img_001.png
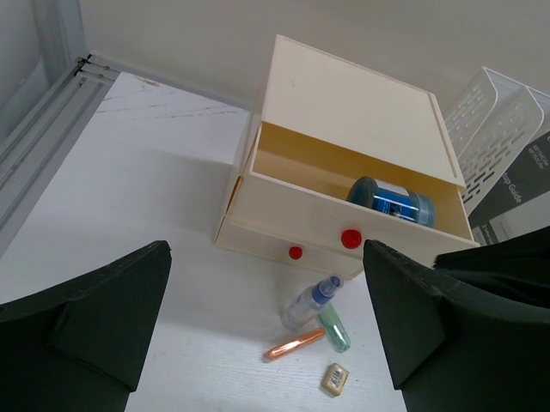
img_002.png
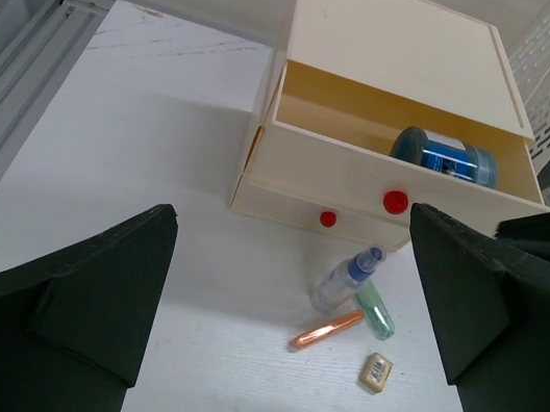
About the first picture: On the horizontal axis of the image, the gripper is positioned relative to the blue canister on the left.
